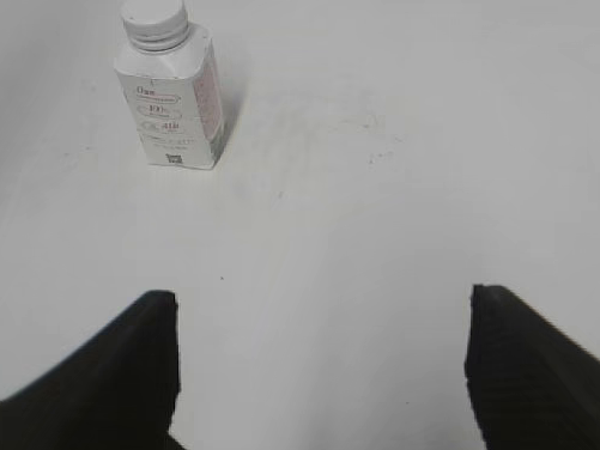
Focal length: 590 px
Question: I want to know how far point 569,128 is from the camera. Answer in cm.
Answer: Roughly 45.0 centimeters from the viewpoint.

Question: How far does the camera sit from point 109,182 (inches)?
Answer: Depth: 17.5 inches.

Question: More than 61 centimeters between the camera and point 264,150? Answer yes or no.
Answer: No

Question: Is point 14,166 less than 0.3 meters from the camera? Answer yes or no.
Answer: No

